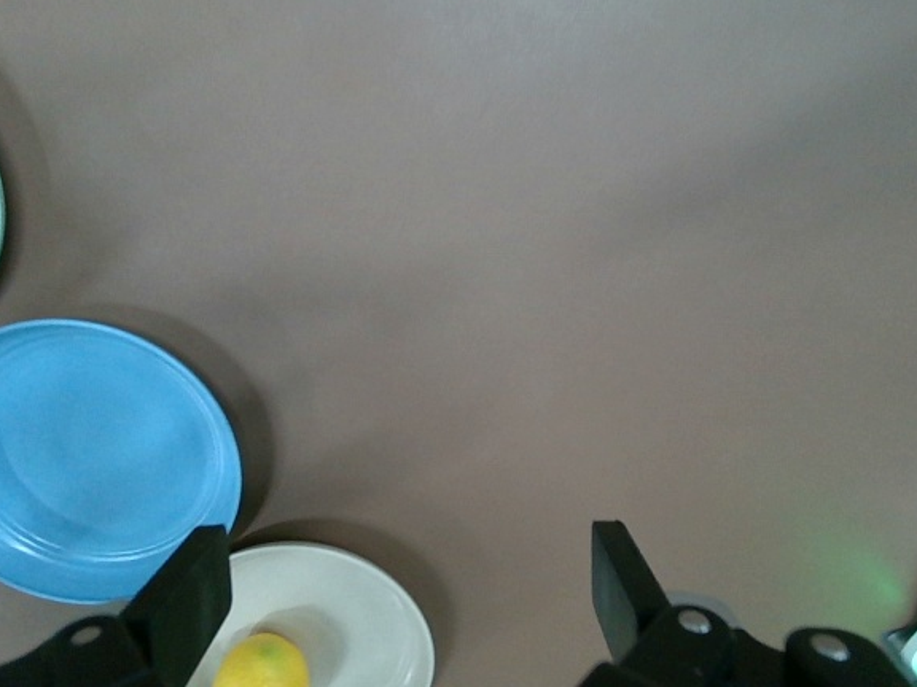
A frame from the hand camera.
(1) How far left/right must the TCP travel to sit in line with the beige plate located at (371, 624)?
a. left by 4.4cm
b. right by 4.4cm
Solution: a.
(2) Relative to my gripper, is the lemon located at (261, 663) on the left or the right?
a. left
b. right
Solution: a.
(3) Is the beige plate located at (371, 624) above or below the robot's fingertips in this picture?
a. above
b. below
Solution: b.
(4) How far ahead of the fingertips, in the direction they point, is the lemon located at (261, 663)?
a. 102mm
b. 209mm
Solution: b.
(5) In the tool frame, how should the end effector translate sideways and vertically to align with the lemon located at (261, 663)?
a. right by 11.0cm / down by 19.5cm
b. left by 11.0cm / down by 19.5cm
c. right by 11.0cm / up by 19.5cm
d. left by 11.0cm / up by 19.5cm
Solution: b.
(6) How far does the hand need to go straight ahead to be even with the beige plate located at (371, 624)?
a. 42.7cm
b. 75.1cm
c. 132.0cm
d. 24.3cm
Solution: d.
